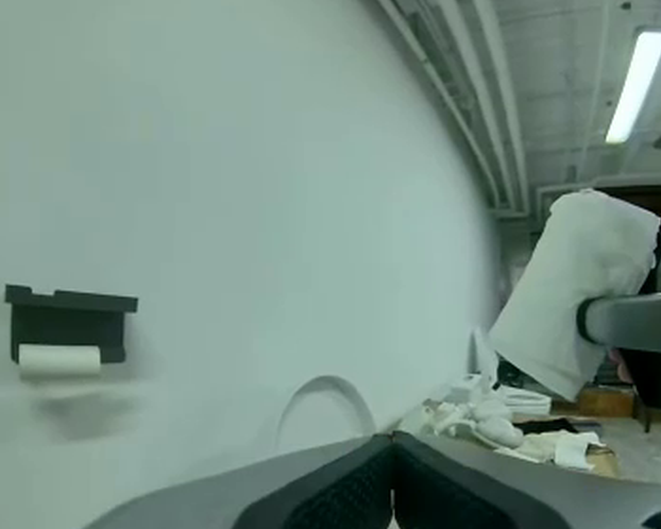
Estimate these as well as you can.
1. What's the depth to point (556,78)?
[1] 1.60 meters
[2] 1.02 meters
[1] 1.60 meters
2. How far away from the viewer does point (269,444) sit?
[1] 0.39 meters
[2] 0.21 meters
[1] 0.39 meters
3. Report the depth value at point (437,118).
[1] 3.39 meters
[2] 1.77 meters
[2] 1.77 meters
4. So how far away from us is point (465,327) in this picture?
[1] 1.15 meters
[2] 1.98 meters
[2] 1.98 meters
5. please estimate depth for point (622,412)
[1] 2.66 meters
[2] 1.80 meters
[2] 1.80 meters
